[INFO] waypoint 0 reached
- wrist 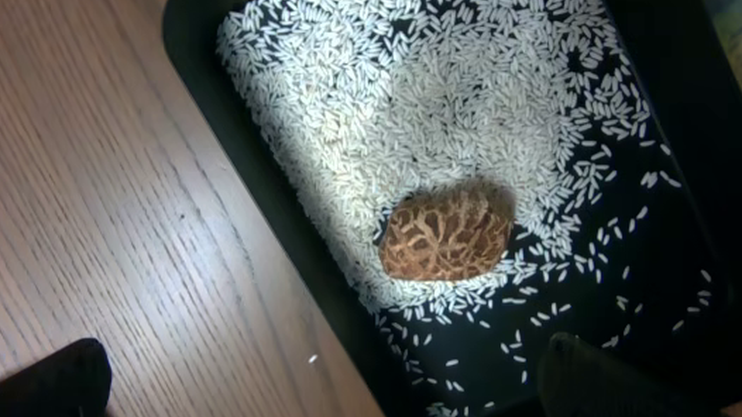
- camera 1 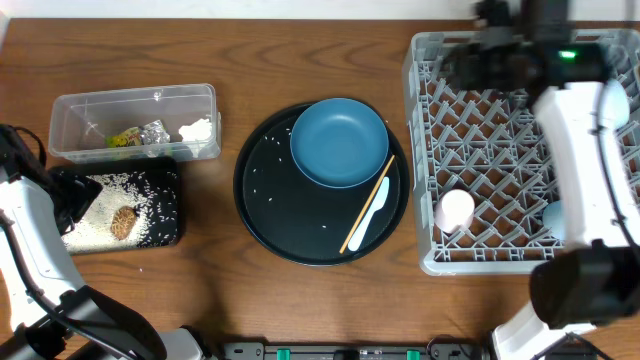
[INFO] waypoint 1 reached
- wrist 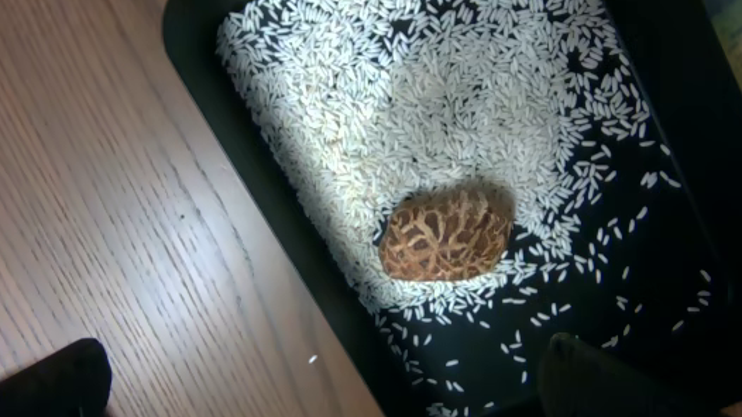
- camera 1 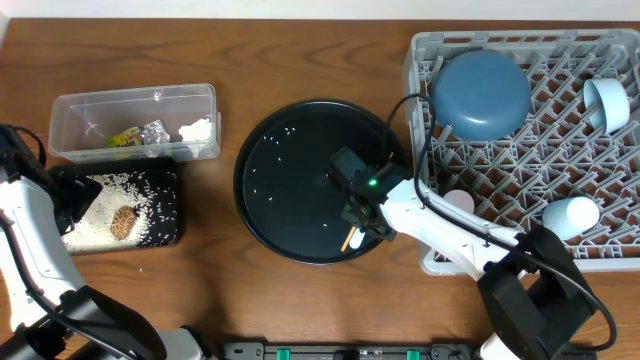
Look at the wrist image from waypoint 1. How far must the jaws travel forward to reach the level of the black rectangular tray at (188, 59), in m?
0.154 metres.
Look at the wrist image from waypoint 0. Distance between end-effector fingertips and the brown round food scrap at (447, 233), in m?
0.127 metres.
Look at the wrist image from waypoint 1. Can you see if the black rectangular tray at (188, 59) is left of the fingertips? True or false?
True.
